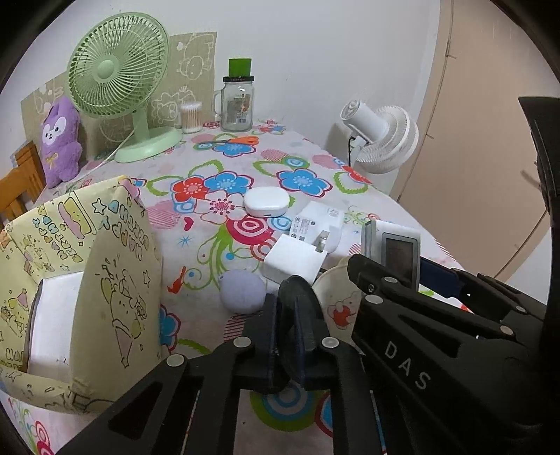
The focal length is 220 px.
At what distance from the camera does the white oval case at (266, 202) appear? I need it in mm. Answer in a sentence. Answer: It's roughly 244 mm from the lens.
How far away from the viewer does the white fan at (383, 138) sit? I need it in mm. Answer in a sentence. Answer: It's 612 mm away.
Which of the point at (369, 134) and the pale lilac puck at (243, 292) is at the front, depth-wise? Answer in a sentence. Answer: The pale lilac puck at (243, 292) is closer to the camera.
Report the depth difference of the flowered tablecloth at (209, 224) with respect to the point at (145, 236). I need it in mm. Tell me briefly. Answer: Just about 84 mm.
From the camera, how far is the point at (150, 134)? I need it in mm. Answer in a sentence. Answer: Its depth is about 395 mm.
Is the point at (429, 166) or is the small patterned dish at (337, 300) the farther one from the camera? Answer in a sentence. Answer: The more distant is the point at (429, 166).
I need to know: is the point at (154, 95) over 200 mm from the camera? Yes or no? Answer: Yes.
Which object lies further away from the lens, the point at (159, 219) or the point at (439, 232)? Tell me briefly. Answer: Farther: the point at (439, 232)
